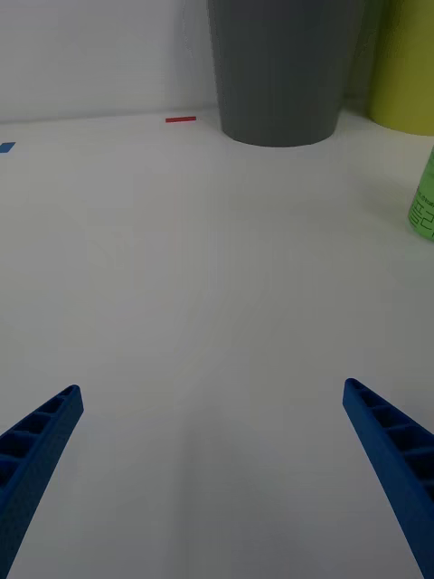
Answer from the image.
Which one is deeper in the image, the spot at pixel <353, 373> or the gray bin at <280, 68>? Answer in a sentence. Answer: I think the gray bin at <280, 68>.
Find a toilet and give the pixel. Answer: No toilet in view, so I can't say.
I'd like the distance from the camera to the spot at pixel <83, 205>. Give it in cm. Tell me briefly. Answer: Looks like 35.1cm.
